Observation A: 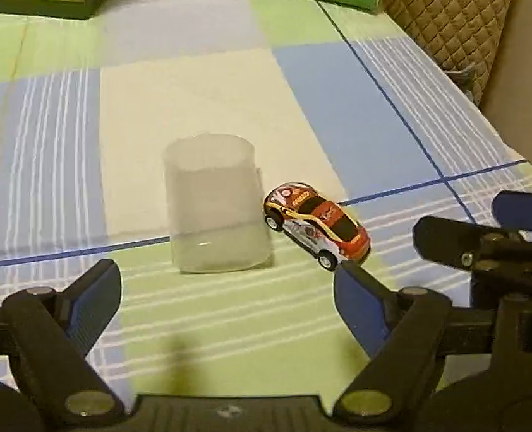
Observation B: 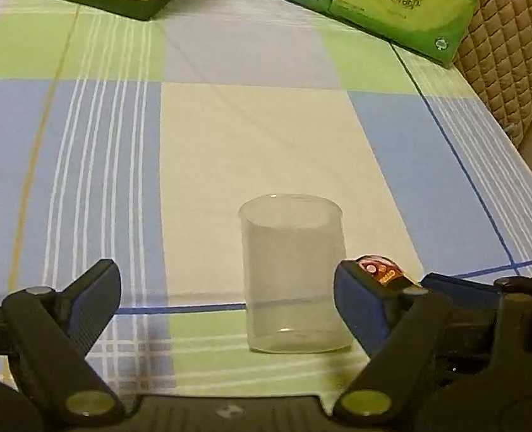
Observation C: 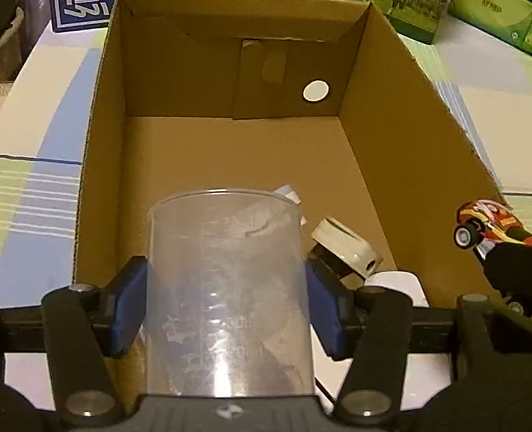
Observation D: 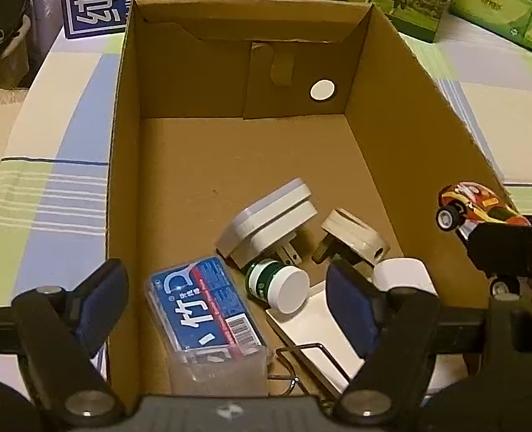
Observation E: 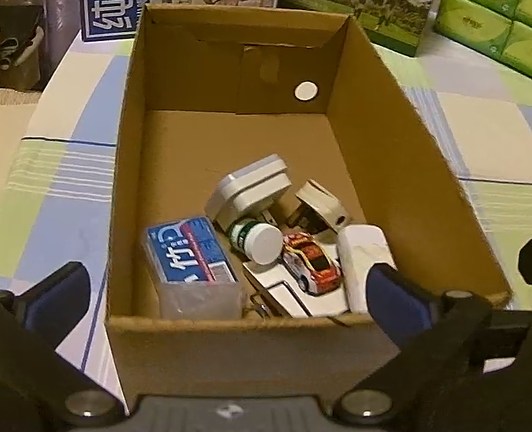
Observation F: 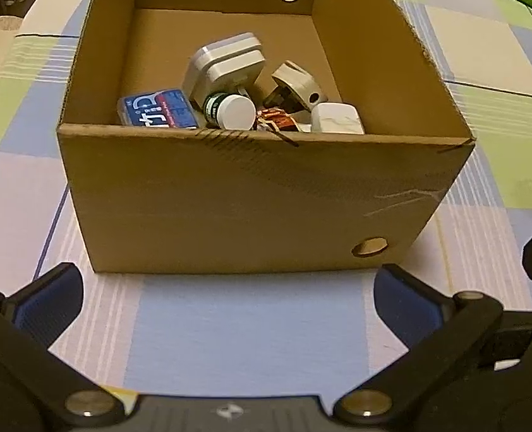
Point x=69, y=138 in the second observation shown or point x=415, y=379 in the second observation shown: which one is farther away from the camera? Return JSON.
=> {"estimate": "point x=69, y=138 in the second observation shown"}
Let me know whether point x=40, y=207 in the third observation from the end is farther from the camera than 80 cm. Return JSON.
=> {"estimate": false}
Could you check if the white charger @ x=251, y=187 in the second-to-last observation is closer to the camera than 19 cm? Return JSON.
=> {"estimate": false}
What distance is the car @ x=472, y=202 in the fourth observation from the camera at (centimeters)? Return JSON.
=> {"estimate_cm": 18}
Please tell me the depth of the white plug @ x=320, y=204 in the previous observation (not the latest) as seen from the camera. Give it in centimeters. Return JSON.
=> {"estimate_cm": 38}
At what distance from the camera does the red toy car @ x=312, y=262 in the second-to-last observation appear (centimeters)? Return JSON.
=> {"estimate_cm": 35}
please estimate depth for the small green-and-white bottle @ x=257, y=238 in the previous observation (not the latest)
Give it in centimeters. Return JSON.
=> {"estimate_cm": 36}
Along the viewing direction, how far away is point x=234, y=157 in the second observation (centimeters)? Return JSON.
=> {"estimate_cm": 29}
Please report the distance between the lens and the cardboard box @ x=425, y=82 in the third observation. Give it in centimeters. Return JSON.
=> {"estimate_cm": 30}
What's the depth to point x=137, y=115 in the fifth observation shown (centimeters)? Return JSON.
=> {"estimate_cm": 39}
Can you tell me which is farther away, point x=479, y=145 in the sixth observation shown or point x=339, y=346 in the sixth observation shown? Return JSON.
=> {"estimate": "point x=479, y=145 in the sixth observation shown"}
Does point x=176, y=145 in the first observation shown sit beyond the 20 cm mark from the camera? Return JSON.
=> {"estimate": true}
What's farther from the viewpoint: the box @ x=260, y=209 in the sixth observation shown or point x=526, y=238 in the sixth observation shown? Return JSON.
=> {"estimate": "point x=526, y=238 in the sixth observation shown"}
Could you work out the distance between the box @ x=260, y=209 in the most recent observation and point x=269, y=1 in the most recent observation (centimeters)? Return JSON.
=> {"estimate_cm": 34}
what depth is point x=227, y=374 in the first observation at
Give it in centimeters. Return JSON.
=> {"estimate_cm": 21}
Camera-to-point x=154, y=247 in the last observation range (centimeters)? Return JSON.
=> {"estimate_cm": 27}
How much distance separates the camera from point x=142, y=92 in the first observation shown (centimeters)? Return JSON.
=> {"estimate_cm": 33}
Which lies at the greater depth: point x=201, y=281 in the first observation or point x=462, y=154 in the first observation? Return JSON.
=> {"estimate": "point x=462, y=154 in the first observation"}
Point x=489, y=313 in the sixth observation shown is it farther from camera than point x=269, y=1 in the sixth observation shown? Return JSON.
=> {"estimate": false}
